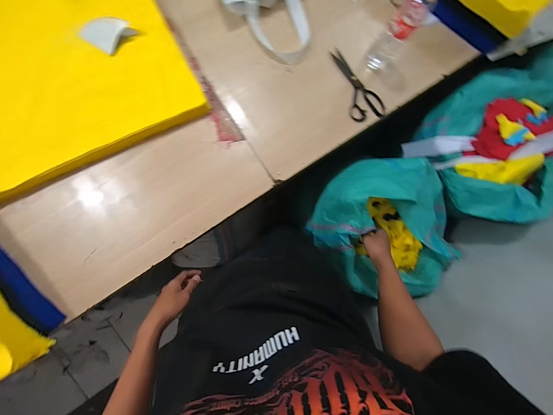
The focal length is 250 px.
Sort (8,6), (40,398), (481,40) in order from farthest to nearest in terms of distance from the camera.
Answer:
(40,398) → (481,40) → (8,6)

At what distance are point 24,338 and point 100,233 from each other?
0.773 ft

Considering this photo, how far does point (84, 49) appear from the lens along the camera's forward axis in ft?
1.834

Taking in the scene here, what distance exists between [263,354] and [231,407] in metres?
0.061

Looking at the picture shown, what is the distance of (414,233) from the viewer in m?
0.764

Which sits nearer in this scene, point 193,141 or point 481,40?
point 193,141

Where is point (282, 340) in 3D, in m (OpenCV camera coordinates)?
(0.006, 0.146, 0.269)

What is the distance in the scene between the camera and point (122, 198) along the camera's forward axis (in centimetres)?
59.6

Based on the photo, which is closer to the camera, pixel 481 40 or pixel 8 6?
pixel 8 6

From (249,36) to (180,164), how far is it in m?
0.379

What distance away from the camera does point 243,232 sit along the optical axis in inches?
41.79

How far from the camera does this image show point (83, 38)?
0.556 meters

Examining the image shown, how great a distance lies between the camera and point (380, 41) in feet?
2.157

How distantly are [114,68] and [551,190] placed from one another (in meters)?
1.165

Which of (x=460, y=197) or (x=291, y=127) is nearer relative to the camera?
(x=291, y=127)

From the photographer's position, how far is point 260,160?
0.648m

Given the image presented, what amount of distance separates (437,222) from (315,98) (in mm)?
552

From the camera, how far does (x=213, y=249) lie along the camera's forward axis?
3.808 feet

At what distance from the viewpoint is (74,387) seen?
1.306 meters

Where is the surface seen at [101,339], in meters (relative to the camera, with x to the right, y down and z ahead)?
(-0.928, 0.699, 1.302)

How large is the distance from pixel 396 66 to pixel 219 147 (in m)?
0.545

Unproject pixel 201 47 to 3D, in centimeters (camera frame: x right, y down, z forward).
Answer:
(-19.4, -41.4, 63.2)

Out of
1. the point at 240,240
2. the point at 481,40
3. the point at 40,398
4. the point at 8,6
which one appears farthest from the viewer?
the point at 40,398
